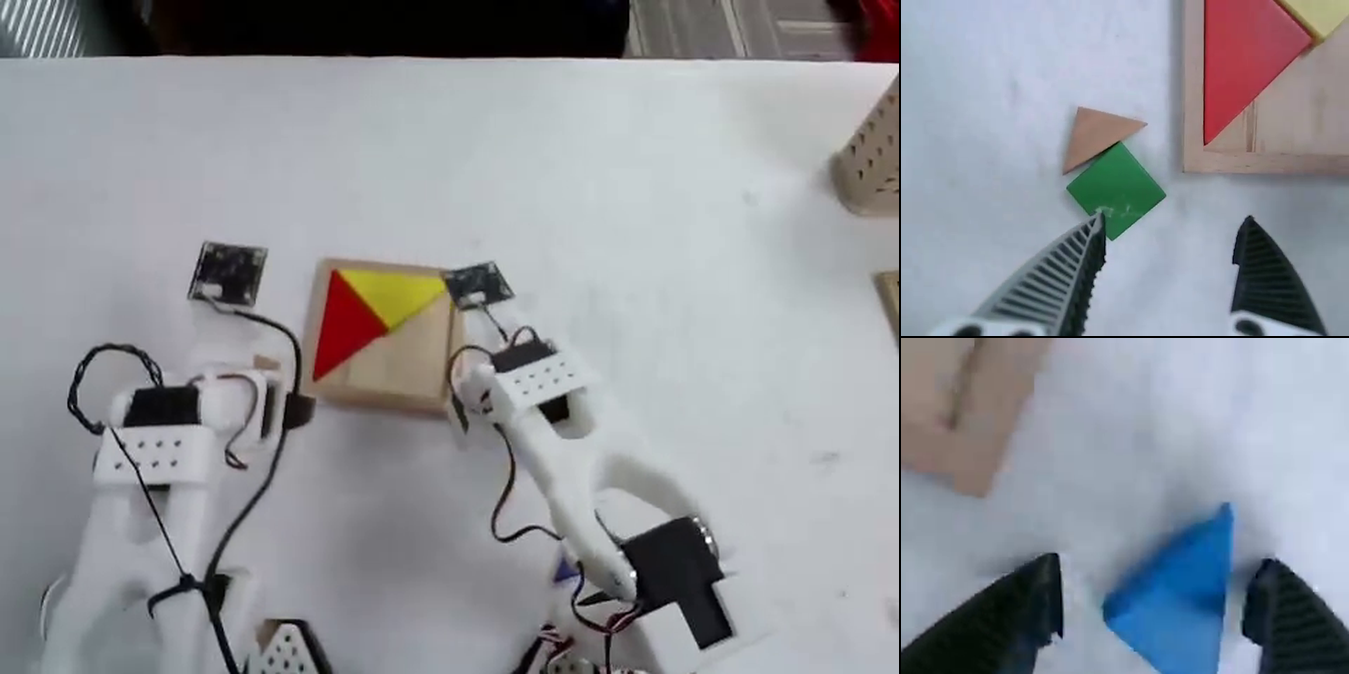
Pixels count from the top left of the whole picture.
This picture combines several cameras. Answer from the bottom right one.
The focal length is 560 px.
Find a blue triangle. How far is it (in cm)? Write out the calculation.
Location: (1180, 611)
Endpoints: (1109, 594), (1226, 609)
Span in the image = √((1226 − 1109)² + (609 − 594)²) = 118 px
True span ≈ 2.4 cm
Distance from the camera = focal length × true span / span in the image = 560 × 2.4 / 118 = 11.4 cm
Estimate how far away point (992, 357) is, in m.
0.099
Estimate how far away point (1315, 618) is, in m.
0.101
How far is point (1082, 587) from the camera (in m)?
0.120
